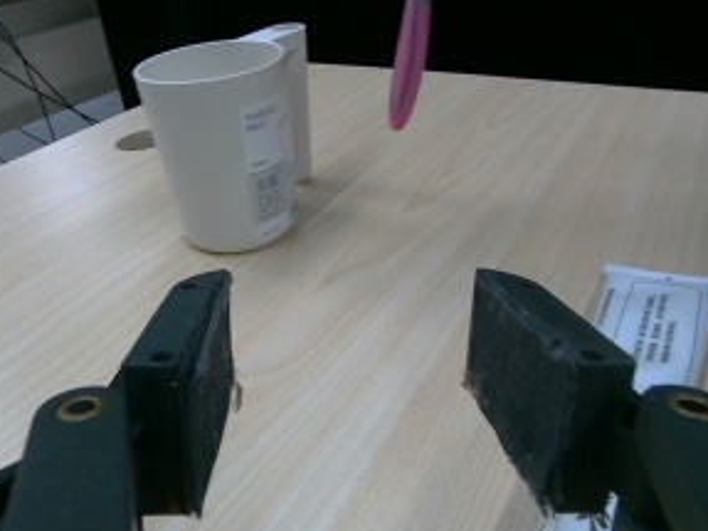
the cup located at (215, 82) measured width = 6.7 centimetres
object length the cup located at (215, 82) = 11.4 centimetres
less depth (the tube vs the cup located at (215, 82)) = the tube
